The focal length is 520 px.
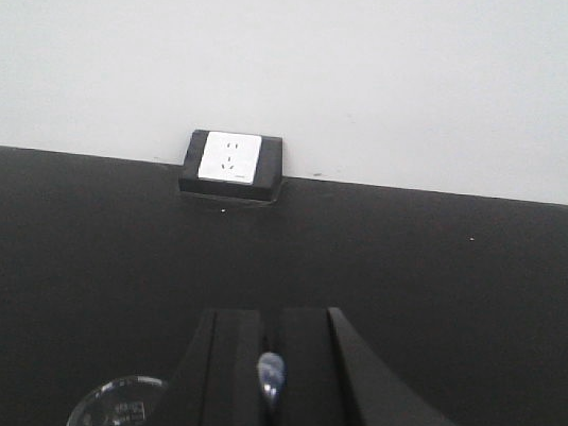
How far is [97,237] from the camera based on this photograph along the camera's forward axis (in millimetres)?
676

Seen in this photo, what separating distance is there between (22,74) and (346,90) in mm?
520

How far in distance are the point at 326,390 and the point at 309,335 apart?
1.6cm

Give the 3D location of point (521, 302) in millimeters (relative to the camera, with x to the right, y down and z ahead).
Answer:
(266, 100, 597)

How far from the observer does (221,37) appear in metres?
0.758

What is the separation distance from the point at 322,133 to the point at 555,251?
35.7cm

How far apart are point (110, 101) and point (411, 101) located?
469mm

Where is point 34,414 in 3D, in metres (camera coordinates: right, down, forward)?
(-0.209, 0.169, 0.438)

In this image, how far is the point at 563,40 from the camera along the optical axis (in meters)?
0.688

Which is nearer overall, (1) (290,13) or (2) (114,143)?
(1) (290,13)

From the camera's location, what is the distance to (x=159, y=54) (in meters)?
0.786

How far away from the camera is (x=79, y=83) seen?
0.831 m

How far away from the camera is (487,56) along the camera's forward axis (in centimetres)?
71.2

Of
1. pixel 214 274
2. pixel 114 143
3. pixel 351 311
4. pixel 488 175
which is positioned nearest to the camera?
pixel 351 311

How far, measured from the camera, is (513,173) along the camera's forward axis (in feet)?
2.576

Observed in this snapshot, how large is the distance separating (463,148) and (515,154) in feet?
0.237

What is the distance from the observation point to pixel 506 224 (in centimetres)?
74.1

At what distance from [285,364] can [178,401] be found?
0.067ft

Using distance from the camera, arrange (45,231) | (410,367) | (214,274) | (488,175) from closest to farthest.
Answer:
(410,367)
(214,274)
(45,231)
(488,175)

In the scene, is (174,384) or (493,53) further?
(493,53)

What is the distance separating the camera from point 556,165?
768mm

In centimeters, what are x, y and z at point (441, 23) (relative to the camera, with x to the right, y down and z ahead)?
(20.8, -25.1, 70.2)

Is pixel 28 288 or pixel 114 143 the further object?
pixel 114 143
